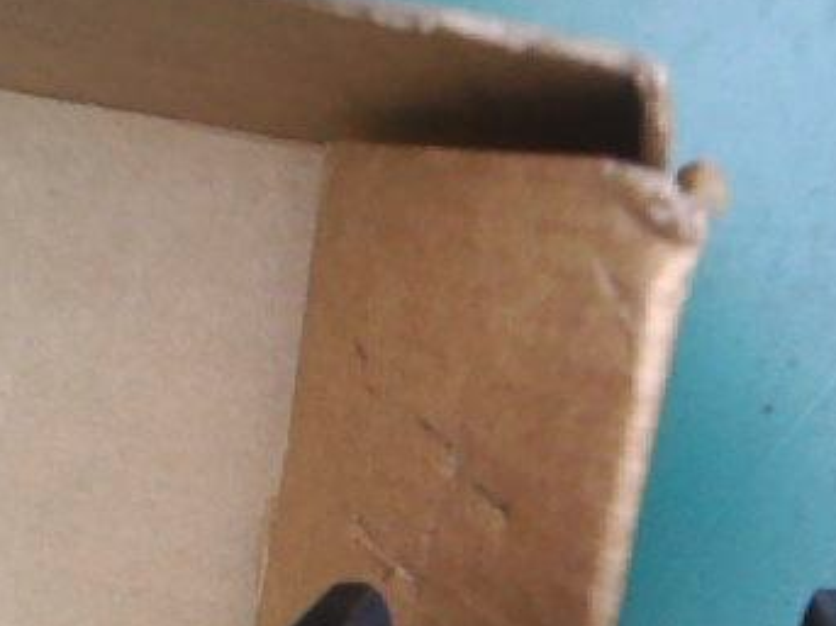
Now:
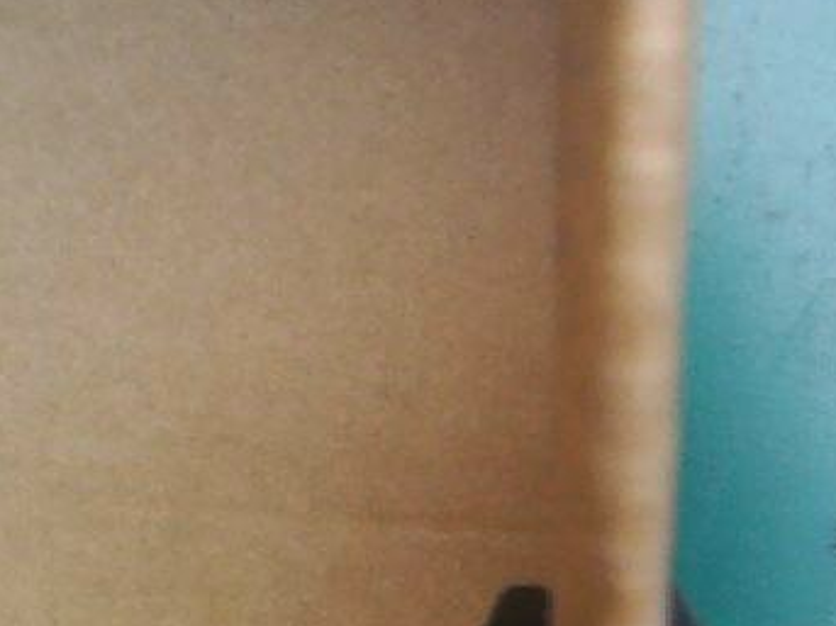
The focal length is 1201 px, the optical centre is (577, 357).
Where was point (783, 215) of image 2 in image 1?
out of view
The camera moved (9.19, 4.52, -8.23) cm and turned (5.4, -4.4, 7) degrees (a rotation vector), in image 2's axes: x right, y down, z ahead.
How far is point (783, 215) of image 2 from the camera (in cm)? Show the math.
Match in image 1: out of view, so can't triangulate
Depth ≈ 28.1 cm
